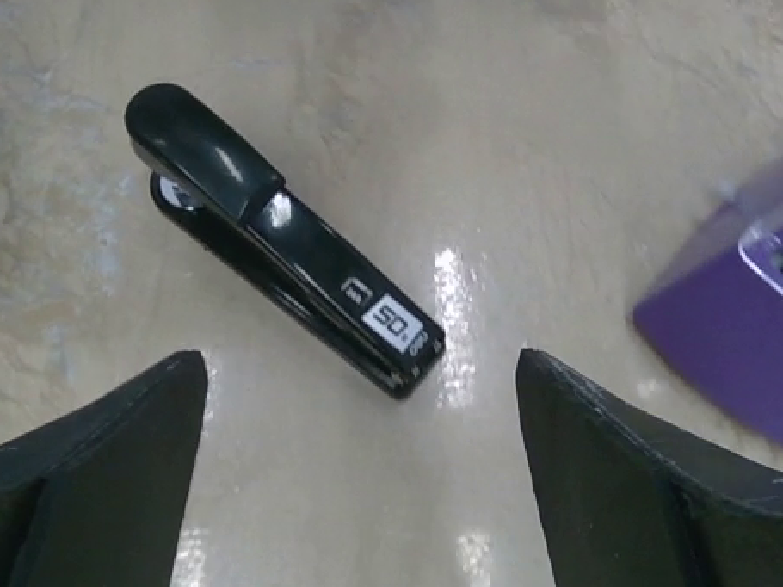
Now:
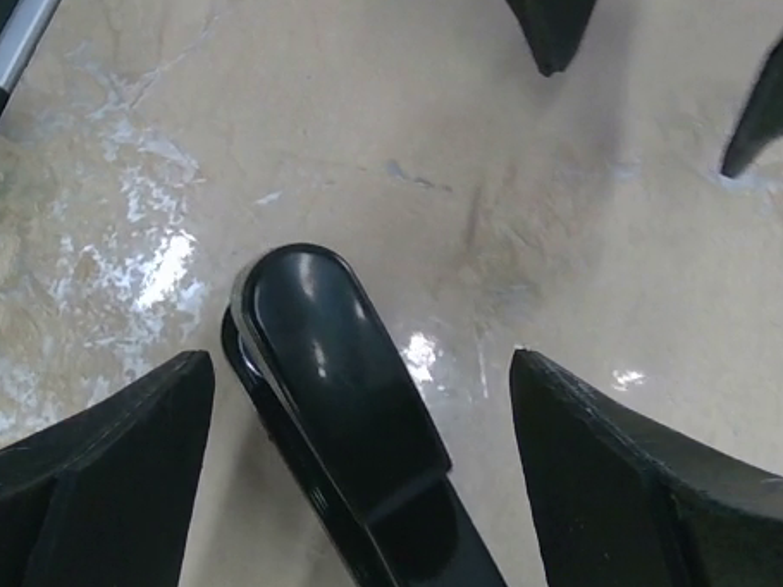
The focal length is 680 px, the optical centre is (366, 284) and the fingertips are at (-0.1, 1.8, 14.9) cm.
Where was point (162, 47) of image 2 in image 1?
[58, 44]
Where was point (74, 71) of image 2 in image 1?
[7, 78]
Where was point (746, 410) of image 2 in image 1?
[532, 126]
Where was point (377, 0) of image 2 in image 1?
out of view
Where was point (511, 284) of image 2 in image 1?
[340, 104]
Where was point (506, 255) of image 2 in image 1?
[330, 88]
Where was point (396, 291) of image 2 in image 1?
[261, 135]
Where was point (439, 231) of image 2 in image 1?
[279, 89]
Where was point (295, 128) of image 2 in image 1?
[161, 60]
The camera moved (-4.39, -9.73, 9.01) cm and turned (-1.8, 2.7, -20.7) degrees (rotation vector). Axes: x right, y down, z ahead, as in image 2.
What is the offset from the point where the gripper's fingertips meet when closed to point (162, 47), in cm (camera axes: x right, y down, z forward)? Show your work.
In image 1: (58, 44)
Lens distortion: small
Without the rotation = (58, 44) rotated by (1.8, -2.7, 20.7) degrees = (128, -88)
Disparity in y = -88 - 47 = -135 px
Pixels from centre = -88 - 284 = -372 px
Depth = (focal length * move down - pixels from centre * move ahead) / disparity = (680 * (-9.73) - (-372) * 9.01) / (-135) = (-6616.4 - (-3351.72)) / (-135) = -3264.68 / (-135) = 24.2 cm
Right of the camera = (x - centre x) * depth / focal length = (162 - 366) * 24.2 / 680 = -7.3 cm
Down from the camera = (y - centre y) * depth / focal length = (47 - 284) * 24.2 / 680 = -8.4 cm
Offset = (right, down, depth) - fingertips = (-7.3, -8.4, 24.2) - (-0.1, 1.8, 14.9) = (-7.2, -10.2, 9.3) cm
Between the fingers? no
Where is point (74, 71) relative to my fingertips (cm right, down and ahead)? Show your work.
In image 1: (7, 78)
Lens distortion: small
Without the rotation = (7, 78) rotated by (1.8, -2.7, 20.7) degrees = (65, -75)
Disparity in y = -75 - 71 = -146 px
Pixels from centre = -75 - 284 = -359 px
Depth = (focal length * move down - pixels from centre * move ahead) / disparity = (680 * (-9.73) - (-359) * 9.01) / (-146) = (-6616.4 - (-3234.59)) / (-146) = -3381.81 / (-146) = 23.2 cm
Right of the camera = (x - centre x) * depth / focal length = (74 - 366) * 23.2 / 680 = -10.0 cm
Down from the camera = (y - centre y) * depth / focal length = (71 - 284) * 23.2 / 680 = -7.3 cm
Offset = (right, down, depth) - fingertips = (-10.0, -7.3, 23.2) - (-0.1, 1.8, 14.9) = (-9.9, -9.1, 8.3) cm
Between the fingers? no
